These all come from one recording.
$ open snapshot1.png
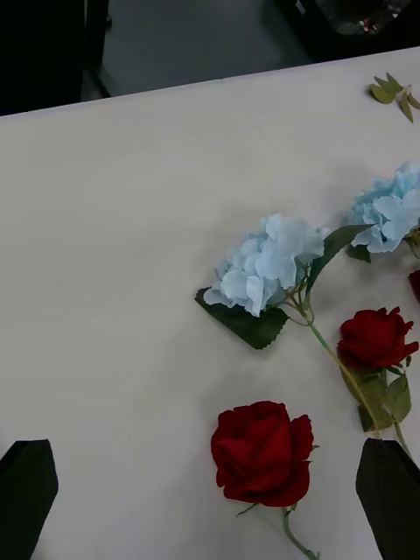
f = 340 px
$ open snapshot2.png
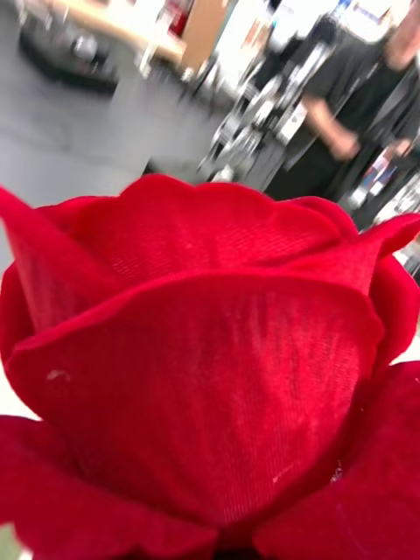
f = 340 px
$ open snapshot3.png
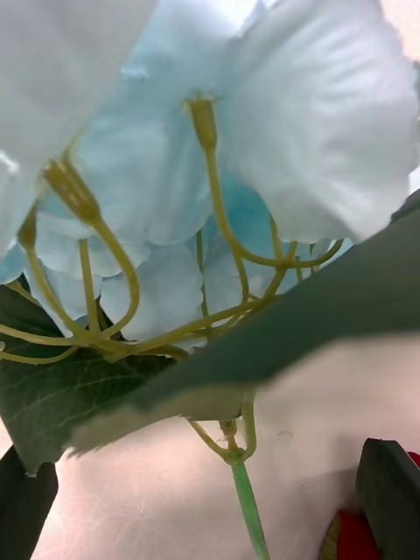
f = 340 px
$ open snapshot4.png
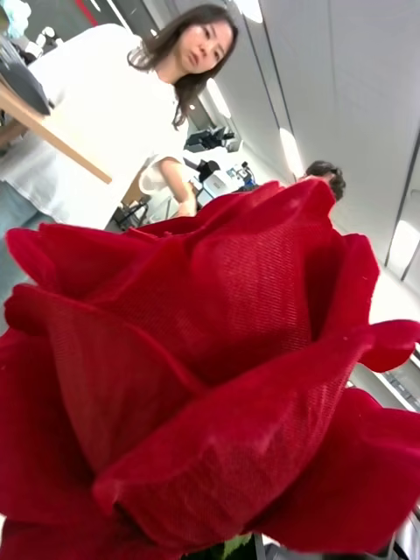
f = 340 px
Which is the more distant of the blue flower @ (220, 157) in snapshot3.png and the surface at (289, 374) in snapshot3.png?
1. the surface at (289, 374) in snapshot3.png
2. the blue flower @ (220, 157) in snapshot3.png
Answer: 1. the surface at (289, 374) in snapshot3.png
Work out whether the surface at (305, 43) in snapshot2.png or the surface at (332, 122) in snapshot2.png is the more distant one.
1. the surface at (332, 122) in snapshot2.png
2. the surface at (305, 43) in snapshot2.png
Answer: 2. the surface at (305, 43) in snapshot2.png
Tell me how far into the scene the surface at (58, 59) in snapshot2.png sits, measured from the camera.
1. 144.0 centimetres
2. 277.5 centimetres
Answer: 2. 277.5 centimetres
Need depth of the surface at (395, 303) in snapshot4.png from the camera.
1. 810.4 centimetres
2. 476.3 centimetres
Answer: 2. 476.3 centimetres
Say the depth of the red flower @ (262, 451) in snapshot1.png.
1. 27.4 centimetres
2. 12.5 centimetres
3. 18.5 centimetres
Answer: 1. 27.4 centimetres
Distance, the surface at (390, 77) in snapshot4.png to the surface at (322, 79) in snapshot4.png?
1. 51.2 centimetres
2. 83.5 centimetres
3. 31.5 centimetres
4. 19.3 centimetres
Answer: 2. 83.5 centimetres
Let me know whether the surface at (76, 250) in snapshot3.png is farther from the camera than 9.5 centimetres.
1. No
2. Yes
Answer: 1. No
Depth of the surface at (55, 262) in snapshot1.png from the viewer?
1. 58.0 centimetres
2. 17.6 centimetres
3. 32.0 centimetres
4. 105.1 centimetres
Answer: 3. 32.0 centimetres
